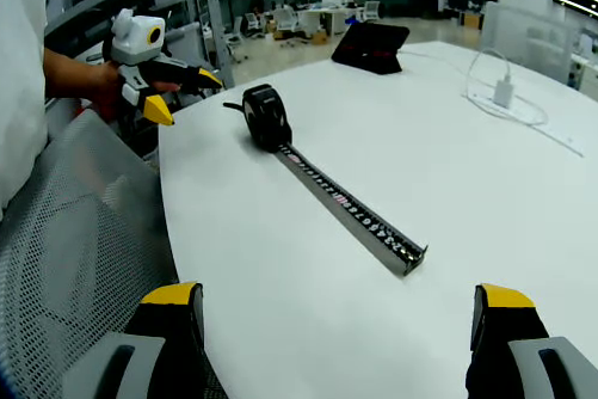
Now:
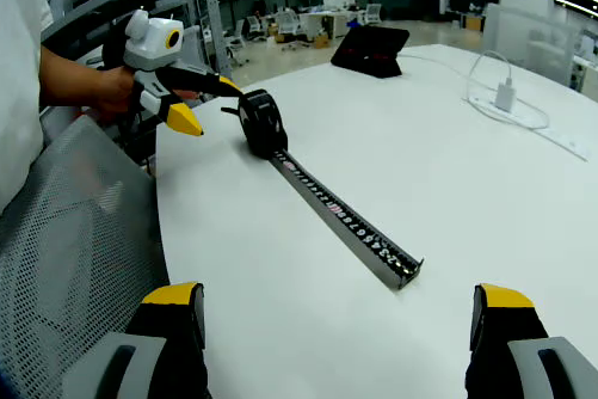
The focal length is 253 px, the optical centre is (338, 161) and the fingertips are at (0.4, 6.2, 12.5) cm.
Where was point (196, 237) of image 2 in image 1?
[199, 230]
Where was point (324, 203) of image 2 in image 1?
[329, 194]
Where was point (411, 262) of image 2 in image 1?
[415, 249]
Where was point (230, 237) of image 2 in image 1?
[237, 228]
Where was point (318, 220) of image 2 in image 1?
[323, 210]
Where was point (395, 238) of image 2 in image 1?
[399, 227]
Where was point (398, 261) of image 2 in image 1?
[402, 248]
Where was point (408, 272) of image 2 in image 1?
[413, 259]
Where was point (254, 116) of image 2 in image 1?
[260, 110]
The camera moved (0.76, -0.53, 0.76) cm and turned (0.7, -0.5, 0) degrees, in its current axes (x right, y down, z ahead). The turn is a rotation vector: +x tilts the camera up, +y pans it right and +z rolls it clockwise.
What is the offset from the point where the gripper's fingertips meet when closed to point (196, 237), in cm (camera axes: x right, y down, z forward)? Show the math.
In image 1: (199, 230)
Lens distortion: too large to triangulate
Estimated depth ~ 23.1 cm
Right of the camera ~ -15.2 cm
Down from the camera ~ 8.1 cm
Offset = (right, down, depth) - fingertips = (-15.2, 8.1, 23.1) - (0.4, 6.2, 12.5) = (-15.6, 1.9, 10.6) cm
Between the fingers? no
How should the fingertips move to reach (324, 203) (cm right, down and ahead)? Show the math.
In image 1: (329, 194)
Lens distortion: small
With the camera's turn undone = (329, 194) rotated by (-0.7, 0.5, 0) degrees = (331, 197)
Shift in x = 331 - 324 = 7 px, too small to triangulate
Estimated depth ~ 25.5 cm
Right of the camera = (x - centre x) * depth / focal length = (324 - 338) * 25.5 / 253 = -1.4 cm
Down from the camera = (y - centre y) * depth / focal length = (203 - 161) * 25.5 / 253 = 4.2 cm
Offset = (right, down, depth) - fingertips = (-1.4, 4.2, 25.5) - (0.4, 6.2, 12.5) = (-1.8, -2.0, 13.0) cm
Between the fingers? no
